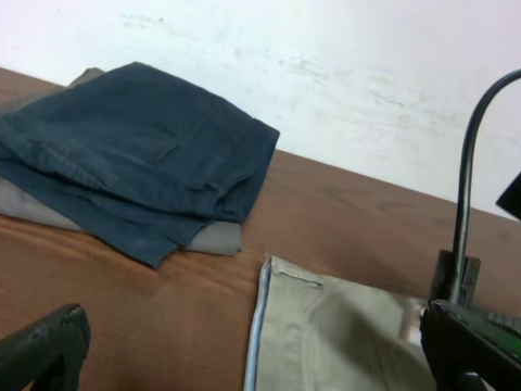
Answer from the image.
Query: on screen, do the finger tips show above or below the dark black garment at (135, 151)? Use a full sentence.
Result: The finger tips appear below the dark black garment at (135, 151) in the camera image.
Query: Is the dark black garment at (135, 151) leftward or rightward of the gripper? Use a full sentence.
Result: The side of the gripper that the dark black garment at (135, 151) is on is the left.
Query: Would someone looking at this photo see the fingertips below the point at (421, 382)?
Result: Nope.
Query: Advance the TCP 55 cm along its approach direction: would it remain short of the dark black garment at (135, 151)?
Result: Nope.
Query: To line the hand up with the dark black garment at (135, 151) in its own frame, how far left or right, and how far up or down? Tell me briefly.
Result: Move the gripper 13.6 cm left and 5.6 cm down.
